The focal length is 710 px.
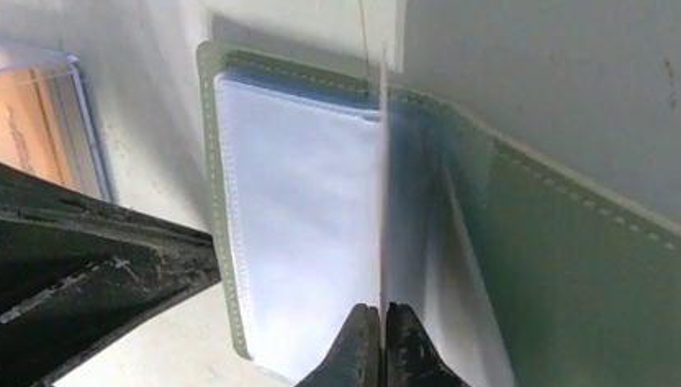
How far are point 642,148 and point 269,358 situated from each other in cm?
13.2

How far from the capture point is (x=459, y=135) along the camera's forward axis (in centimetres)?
14.4

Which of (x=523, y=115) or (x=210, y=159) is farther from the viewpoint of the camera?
(x=210, y=159)

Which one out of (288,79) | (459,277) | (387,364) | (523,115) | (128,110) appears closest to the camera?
(387,364)

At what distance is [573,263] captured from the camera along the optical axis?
133 millimetres

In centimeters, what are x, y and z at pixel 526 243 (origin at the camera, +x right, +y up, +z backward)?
(3.8, -1.0, -13.9)

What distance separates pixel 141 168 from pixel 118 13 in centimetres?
5.3

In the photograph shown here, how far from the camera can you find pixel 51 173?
10.79 inches

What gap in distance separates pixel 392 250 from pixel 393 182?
0.017m

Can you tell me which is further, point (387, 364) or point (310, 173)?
point (310, 173)

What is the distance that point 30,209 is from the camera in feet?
0.618

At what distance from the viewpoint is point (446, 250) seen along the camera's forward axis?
154mm

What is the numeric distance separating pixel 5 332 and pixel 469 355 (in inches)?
4.98

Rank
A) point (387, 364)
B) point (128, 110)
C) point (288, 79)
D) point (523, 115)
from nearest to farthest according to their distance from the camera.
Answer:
point (387, 364) < point (523, 115) < point (288, 79) < point (128, 110)

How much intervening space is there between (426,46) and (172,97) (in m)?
0.103

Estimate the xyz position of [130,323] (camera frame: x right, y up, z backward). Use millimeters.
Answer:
(-62, -39, -212)

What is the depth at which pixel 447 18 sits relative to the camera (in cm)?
13.8

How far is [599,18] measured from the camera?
116 millimetres

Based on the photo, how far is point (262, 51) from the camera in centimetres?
18.1

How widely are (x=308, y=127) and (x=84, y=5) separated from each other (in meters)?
0.113

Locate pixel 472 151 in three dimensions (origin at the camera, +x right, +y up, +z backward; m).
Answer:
(0.027, 0.008, -0.142)

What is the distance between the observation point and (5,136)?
292 mm

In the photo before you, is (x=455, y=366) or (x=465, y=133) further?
(x=455, y=366)
